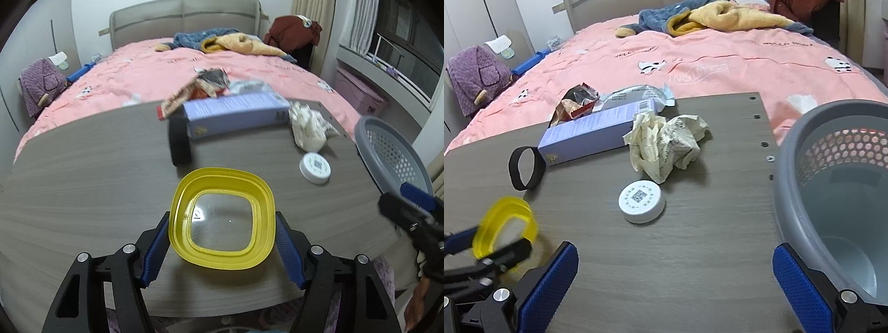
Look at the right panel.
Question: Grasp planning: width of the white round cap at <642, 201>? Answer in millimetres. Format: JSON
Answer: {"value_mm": 38}

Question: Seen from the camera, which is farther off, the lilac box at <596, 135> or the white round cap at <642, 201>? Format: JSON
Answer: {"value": "lilac box"}

